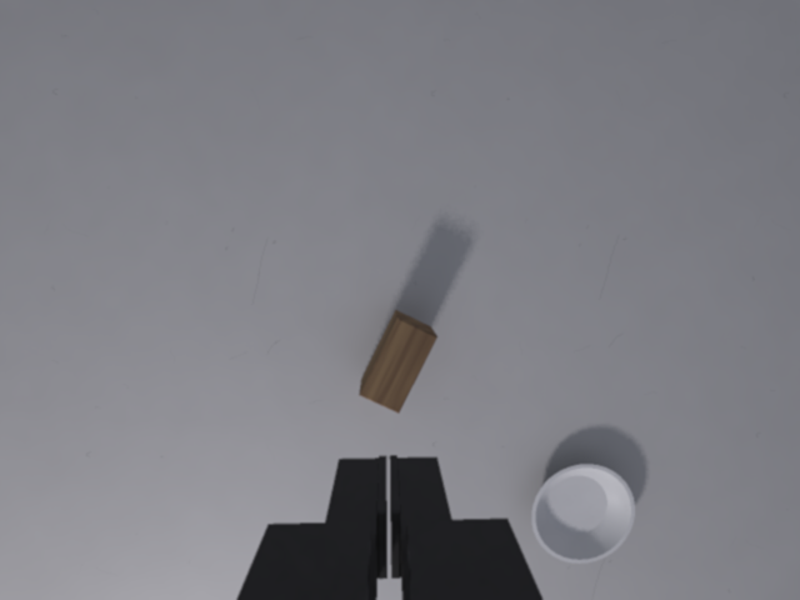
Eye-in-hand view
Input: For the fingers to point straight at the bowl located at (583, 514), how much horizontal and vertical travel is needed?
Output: right: 15.3 cm and down: 13.9 cm
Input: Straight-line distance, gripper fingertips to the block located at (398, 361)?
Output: 16.2 cm
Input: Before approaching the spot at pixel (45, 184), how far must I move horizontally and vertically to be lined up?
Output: left: 23.5 cm and up: 11.2 cm
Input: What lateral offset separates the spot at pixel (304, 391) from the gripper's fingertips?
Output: left: 6.2 cm
